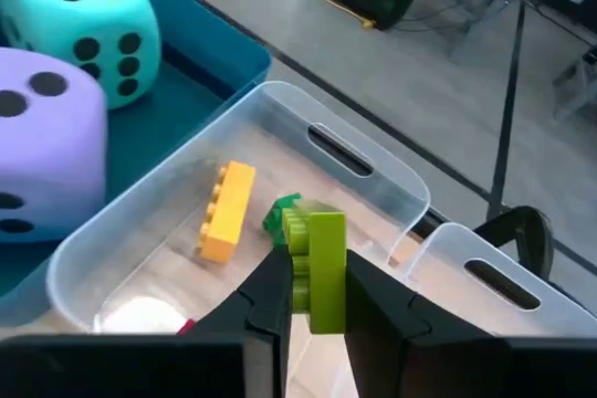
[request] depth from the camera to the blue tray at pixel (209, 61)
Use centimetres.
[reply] It's roughly 32 cm from the lens.
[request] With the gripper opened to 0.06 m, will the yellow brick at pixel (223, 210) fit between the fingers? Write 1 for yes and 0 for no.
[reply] 1
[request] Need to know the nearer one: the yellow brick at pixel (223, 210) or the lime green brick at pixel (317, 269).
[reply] The lime green brick.
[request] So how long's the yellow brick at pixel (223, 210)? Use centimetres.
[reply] I'd put the yellow brick at pixel (223, 210) at 7 cm.
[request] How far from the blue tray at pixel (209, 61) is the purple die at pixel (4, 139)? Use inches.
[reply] Straight line: 8 in.
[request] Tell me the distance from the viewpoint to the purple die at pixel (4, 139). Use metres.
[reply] Roughly 0.16 m from the viewpoint.
